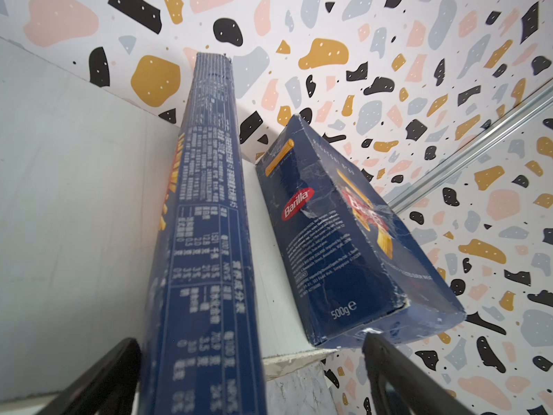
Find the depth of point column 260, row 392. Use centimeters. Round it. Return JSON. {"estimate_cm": 6}
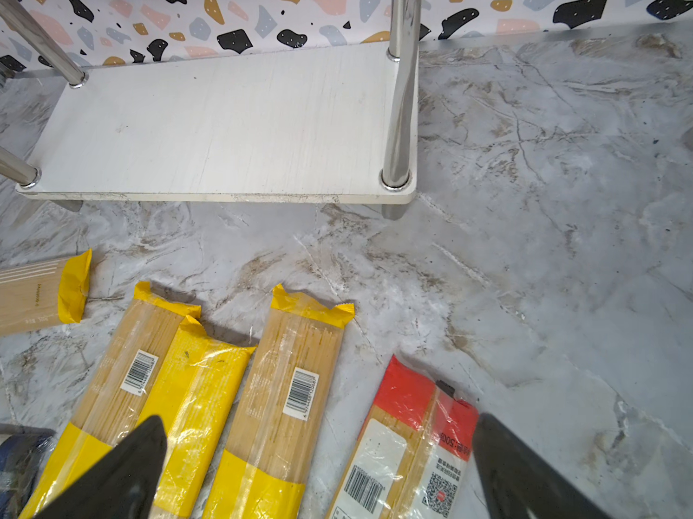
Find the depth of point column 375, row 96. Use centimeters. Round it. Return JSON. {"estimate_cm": 35}
